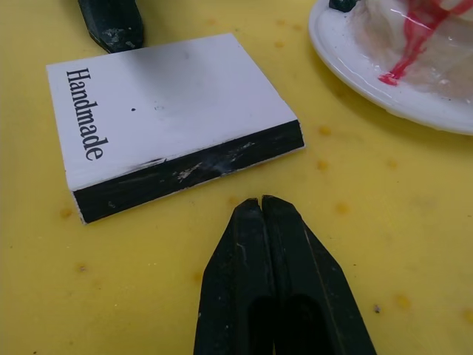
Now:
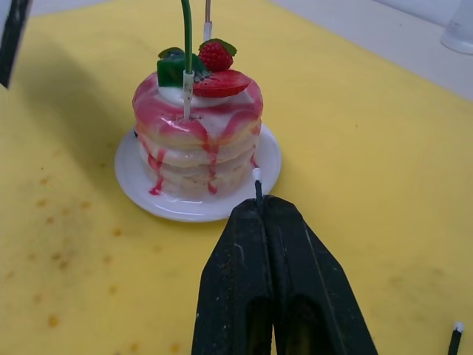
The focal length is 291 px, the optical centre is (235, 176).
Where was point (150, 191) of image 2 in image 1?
[380, 79]
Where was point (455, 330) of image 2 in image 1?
out of view
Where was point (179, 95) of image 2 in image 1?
out of view
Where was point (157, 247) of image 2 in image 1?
[390, 161]
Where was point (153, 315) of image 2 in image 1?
[417, 259]
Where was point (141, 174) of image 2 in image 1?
[359, 54]
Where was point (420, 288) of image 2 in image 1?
out of view
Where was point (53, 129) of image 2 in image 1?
out of view
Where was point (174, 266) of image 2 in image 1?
[424, 192]
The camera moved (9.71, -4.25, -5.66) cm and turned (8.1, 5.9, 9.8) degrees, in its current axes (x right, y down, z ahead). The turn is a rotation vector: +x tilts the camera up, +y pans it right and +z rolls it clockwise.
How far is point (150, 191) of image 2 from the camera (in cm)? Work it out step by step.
In image 1: (380, 79)
Lens distortion: small
Without the rotation = (380, 79) rotated by (-8.1, -5.9, -9.8) degrees = (326, 107)
Disparity in x = 326 − 150 = 176 px
Pixels from centre = 326 − 235 = 91 px
Depth = (focal length × move right − pixels from centre × move ahead) / disparity = (291 × 9.71 − 91 × (-5.66)) / 176 = (2825.61 − (-515.06)) / 176 = 3340.67 / 176 = 19.0 cm
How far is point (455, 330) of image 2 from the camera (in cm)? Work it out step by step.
In image 1: out of view, so can't triangulate
Estimated depth ≈ 15.1 cm
